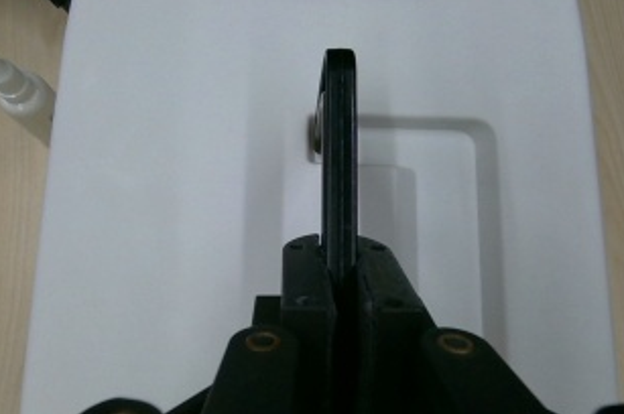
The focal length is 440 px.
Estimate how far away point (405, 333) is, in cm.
7.3
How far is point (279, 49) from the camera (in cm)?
14.0
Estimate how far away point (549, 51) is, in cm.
13.8
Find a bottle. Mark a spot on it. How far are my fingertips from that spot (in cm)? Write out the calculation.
Where the fingertips would meet: pixel (322, 262), depth ≈ 11.2 cm
Bottle: pixel (23, 90), depth ≈ 26.3 cm
Forward = object depth − fingertip depth = 26.3 − 11.2 = 15.1 cm
Right of the fingertips ≈ -16.7 cm
Down from the fingertips ≈ -9.5 cm
Straight-line distance = √(forward² + right² + down²) = √(15.1² + (-16.7)² + (-9.5)²) = 24.4 cm
